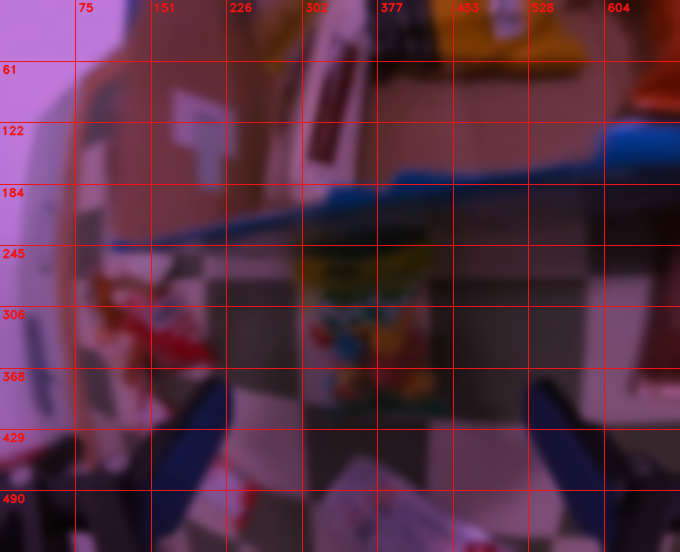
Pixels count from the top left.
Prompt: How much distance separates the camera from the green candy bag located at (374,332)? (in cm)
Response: Roughly 19.6 cm.

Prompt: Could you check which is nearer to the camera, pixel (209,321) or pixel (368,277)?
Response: Pixel (368,277).

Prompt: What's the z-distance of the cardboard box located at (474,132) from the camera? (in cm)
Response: Roughly 17.7 cm.

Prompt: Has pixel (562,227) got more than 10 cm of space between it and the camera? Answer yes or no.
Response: Yes.

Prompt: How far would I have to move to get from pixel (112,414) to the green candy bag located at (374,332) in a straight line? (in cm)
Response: Roughly 34.8 cm.

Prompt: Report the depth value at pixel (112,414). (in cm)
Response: Roughly 36.5 cm.

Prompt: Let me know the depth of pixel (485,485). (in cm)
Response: Roughly 19.0 cm.

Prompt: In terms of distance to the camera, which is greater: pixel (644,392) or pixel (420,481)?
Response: Pixel (420,481).

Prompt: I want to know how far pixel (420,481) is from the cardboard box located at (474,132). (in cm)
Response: Roughly 20.1 cm.

